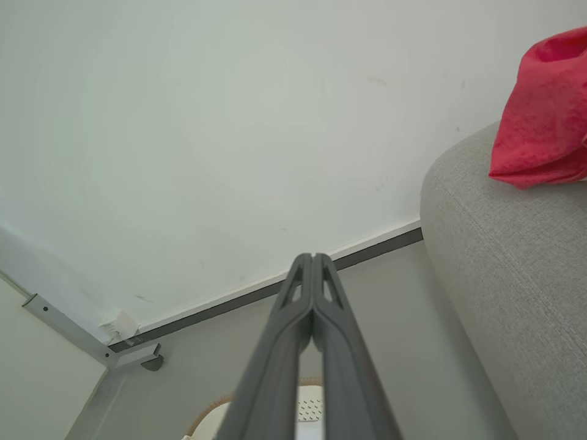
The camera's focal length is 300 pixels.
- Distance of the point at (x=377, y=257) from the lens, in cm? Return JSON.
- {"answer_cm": 82.9}
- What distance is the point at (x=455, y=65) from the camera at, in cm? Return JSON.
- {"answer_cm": 58.9}
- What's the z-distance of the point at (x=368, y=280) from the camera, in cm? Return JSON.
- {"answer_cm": 77.8}
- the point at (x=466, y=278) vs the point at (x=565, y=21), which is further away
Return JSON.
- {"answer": "point at (x=565, y=21)"}
